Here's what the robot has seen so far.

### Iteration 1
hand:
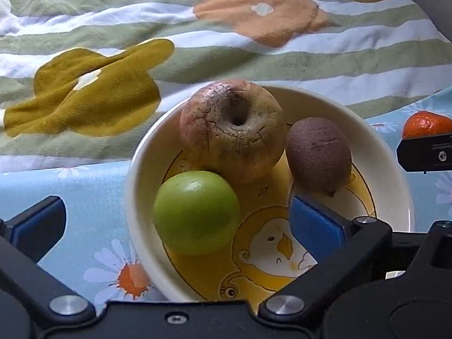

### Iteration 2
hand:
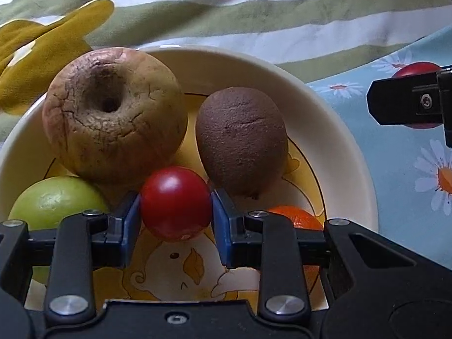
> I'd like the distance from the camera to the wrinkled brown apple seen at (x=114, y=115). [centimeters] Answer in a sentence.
The distance between the lens and the wrinkled brown apple seen at (x=114, y=115) is 16.5 centimetres.
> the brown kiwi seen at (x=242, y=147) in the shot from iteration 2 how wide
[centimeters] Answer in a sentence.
A grasp on the brown kiwi seen at (x=242, y=147) in the shot from iteration 2 requires a jaw opening of about 4.8 centimetres.
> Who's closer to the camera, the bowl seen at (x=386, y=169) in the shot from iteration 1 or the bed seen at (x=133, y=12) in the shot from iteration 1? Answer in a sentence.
Looking at the bowl seen at (x=386, y=169) in the shot from iteration 1 and the bed seen at (x=133, y=12) in the shot from iteration 1, the camera sits closer to the bowl.
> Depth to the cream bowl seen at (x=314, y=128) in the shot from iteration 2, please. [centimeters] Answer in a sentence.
Looking through the camera, the cream bowl seen at (x=314, y=128) in the shot from iteration 2 is about 20.0 centimetres away.
